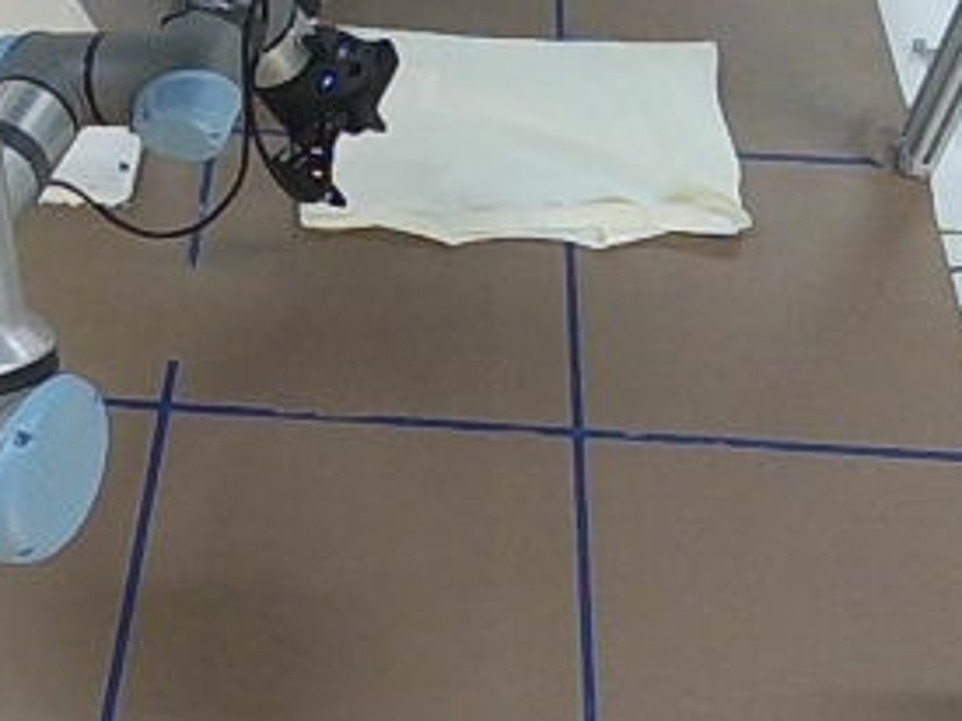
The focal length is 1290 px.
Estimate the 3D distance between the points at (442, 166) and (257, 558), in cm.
54.0
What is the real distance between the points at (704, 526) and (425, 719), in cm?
32.5
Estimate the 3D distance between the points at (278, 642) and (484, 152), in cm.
64.6
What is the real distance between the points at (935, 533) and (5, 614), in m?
0.837
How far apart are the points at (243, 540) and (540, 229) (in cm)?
49.1
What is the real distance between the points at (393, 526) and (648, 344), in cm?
34.2
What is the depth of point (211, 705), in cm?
107.4
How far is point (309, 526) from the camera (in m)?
1.176
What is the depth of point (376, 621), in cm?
111.8
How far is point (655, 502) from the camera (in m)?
1.191
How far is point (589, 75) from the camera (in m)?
1.518
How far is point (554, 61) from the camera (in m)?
1.530
